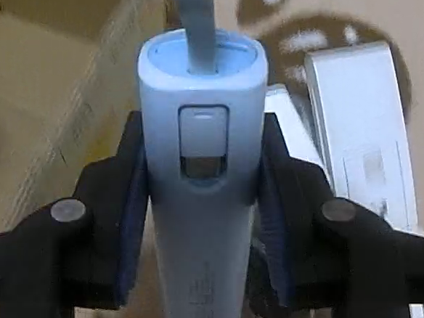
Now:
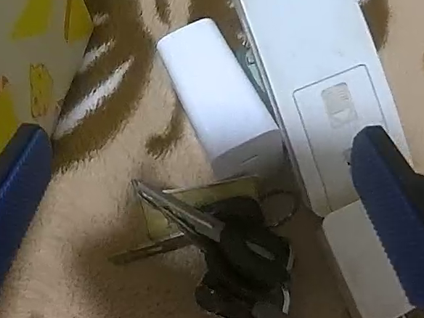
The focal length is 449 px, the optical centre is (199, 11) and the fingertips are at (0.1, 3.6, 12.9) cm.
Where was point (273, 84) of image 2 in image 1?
[330, 147]
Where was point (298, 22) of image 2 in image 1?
[354, 103]
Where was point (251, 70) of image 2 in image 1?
[315, 133]
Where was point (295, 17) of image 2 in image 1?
[353, 99]
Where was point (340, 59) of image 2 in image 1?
[379, 134]
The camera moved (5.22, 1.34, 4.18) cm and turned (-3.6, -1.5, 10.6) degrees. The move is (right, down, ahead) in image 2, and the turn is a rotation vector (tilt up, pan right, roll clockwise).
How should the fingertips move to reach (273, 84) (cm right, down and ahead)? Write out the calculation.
Match in image 1: (330, 147)
Lens distortion: too large to triangulate
Depth by eye ≈ 16.8 cm
Right of the camera = (x − centre x) × depth ÷ focal length = (273 − 199) × 16.8 ÷ 449 = 2.8 cm
Down from the camera = (y − centre y) × depth ÷ focal length = (84 − 11) × 16.8 ÷ 449 = 2.7 cm
From the fingertips = (right, down, depth) − fingertips = (2.8, 2.7, 16.8) − (0.1, 3.6, 12.9) = (2.7, -0.9, 3.9) cm
Between the fingers? no
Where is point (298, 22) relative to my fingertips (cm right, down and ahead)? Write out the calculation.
Match in image 1: (354, 103)
Lens distortion: too large to triangulate
Depth by eye ≈ 17.5 cm
Right of the camera = (x − centre x) × depth ÷ focal length = (298 − 199) × 17.5 ÷ 449 = 3.9 cm
Down from the camera = (y − centre y) × depth ÷ focal length = (22 − 11) × 17.5 ÷ 449 = 0.4 cm
From the fingertips = (right, down, depth) − fingertips = (3.9, 0.4, 17.5) − (0.1, 3.6, 12.9) = (3.8, -3.2, 4.6) cm
Between the fingers? no
